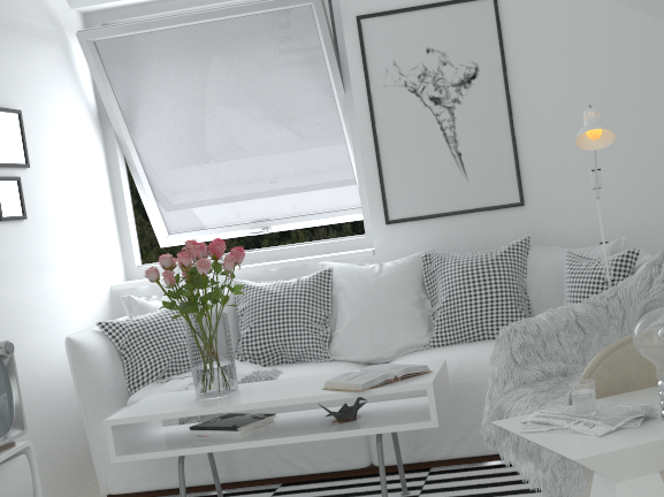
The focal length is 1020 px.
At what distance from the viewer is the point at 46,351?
482cm

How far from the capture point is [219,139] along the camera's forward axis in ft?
18.7

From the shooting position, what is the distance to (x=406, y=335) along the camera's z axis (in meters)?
4.69

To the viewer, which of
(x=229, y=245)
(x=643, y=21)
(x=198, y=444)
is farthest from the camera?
(x=229, y=245)

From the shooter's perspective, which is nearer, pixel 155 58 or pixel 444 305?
pixel 444 305

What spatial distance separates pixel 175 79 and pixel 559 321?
9.43 feet

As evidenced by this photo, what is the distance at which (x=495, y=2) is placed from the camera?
508 centimetres

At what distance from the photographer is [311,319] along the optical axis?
4854 mm

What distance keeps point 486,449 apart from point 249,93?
2399mm

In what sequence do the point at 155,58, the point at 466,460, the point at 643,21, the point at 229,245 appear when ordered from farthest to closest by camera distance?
the point at 229,245 > the point at 155,58 > the point at 643,21 > the point at 466,460

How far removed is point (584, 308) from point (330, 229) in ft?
21.1

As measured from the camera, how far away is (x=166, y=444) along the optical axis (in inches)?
151

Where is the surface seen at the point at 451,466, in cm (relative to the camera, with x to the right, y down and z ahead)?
(51, 93, 428)

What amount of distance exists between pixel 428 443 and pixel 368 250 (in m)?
1.33

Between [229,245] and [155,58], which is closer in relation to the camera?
[155,58]

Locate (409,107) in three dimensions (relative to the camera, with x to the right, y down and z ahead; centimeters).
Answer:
(40, -72, 522)

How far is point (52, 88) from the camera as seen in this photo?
207 inches

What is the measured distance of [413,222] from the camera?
5.26 meters

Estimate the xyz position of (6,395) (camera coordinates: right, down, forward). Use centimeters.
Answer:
(-115, 52, 375)

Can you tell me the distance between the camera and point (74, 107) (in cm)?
545

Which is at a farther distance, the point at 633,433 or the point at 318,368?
the point at 318,368

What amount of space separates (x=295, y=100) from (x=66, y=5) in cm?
128

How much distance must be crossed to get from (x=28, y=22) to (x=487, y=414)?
308cm
